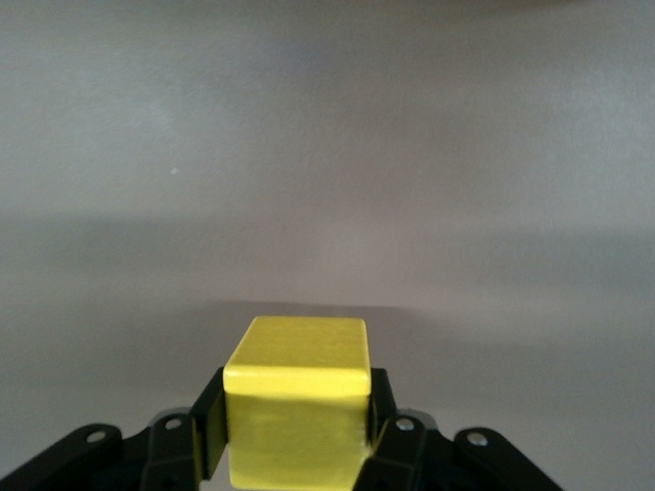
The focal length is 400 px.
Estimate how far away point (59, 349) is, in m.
0.24
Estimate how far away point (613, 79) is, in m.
0.20
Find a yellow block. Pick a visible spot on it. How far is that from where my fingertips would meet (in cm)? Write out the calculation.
Where the fingertips would meet: at (304, 391), depth ≈ 16.4 cm
Yellow block: at (297, 375), depth ≈ 13.2 cm
Forward = object depth − fingertip depth = 13.2 − 16.4 = -3.2 cm
Right of the fingertips ≈ 0.0 cm
Down from the fingertips ≈ -1.7 cm
Straight-line distance = √(forward² + right² + down²) = √((-3.2)² + 0.0² + (-1.7)²) = 3.6 cm
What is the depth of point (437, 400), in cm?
23.0
